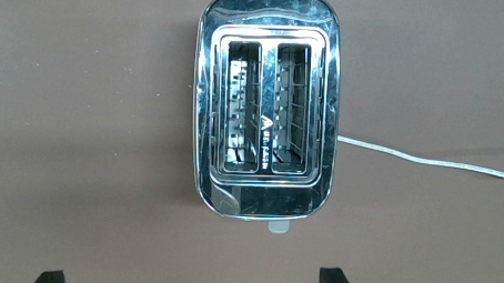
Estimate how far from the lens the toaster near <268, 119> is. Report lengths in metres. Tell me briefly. Somewhere near 0.485 m.
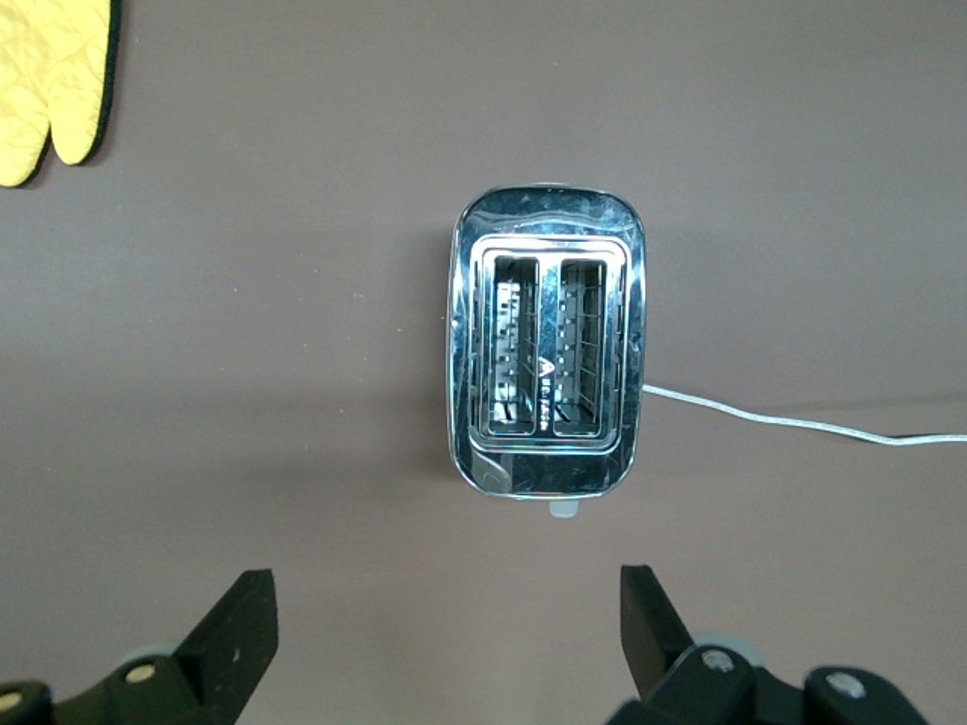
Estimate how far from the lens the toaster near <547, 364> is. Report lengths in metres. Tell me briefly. Somewhere near 0.484 m.
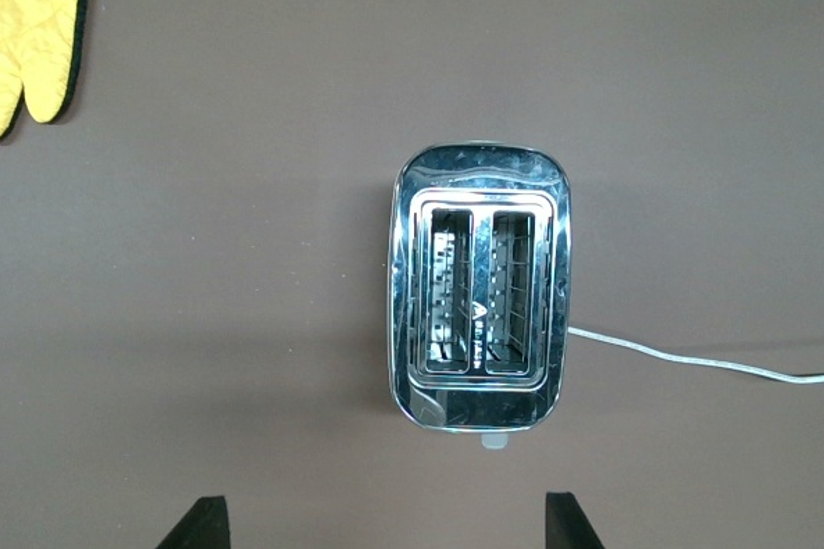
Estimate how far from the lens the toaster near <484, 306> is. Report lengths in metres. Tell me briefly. Somewhere near 0.484 m.
